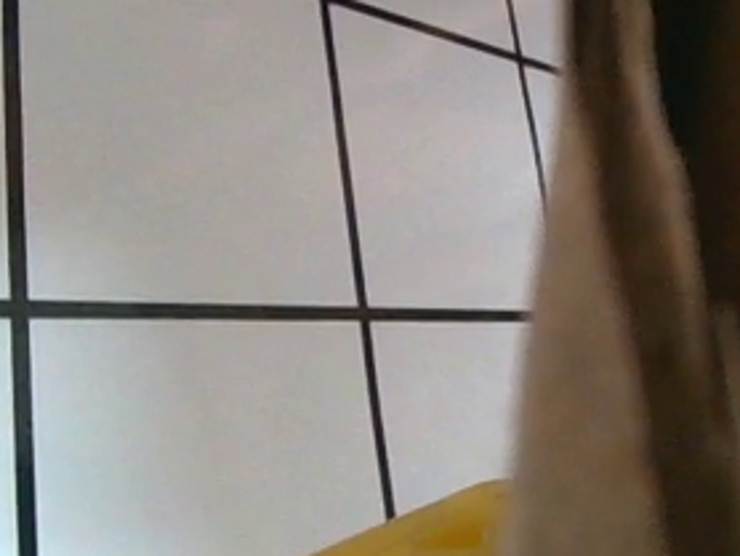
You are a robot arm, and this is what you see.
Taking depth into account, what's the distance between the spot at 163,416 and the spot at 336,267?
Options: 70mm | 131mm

70mm

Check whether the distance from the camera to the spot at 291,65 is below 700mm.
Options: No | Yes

Yes

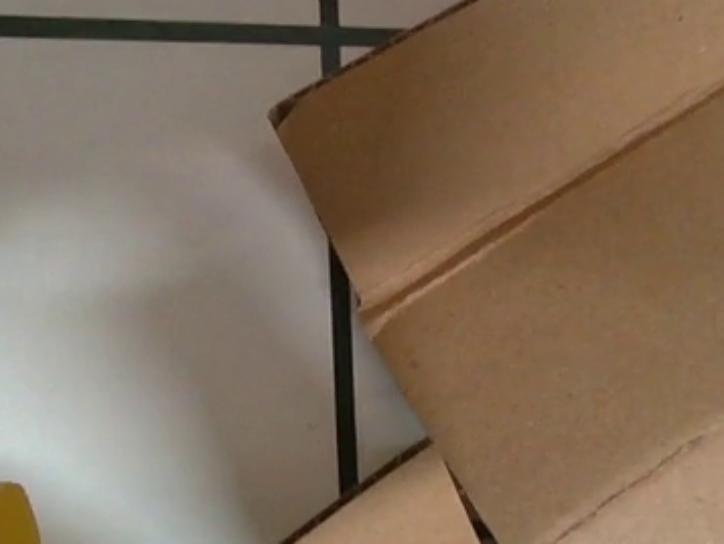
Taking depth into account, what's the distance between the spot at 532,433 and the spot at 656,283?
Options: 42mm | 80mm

42mm

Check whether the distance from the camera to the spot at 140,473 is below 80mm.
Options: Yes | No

No

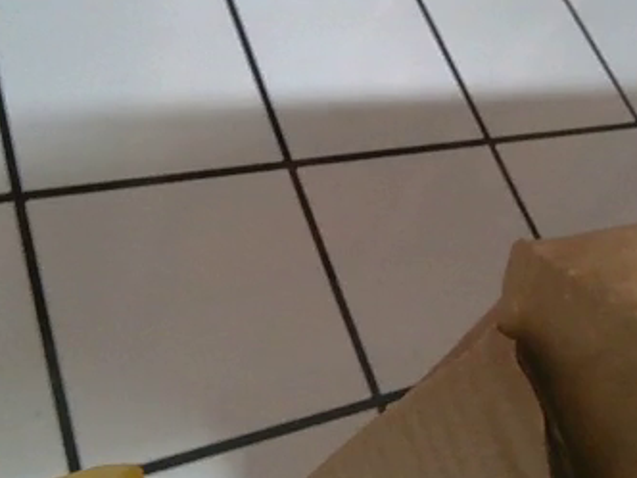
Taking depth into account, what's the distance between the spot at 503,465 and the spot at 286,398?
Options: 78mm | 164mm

164mm

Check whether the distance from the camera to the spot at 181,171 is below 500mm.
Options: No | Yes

Yes

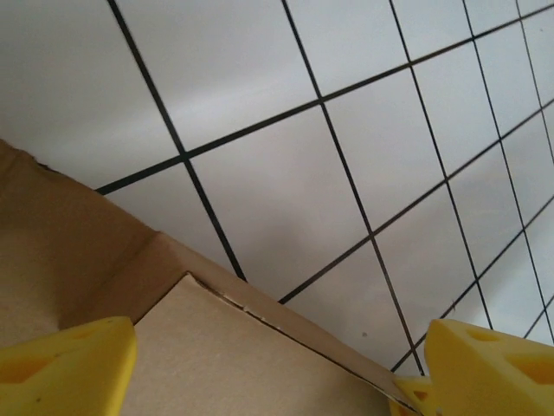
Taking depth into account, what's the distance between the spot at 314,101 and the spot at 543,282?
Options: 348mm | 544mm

348mm

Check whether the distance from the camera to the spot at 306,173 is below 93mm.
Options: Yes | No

No

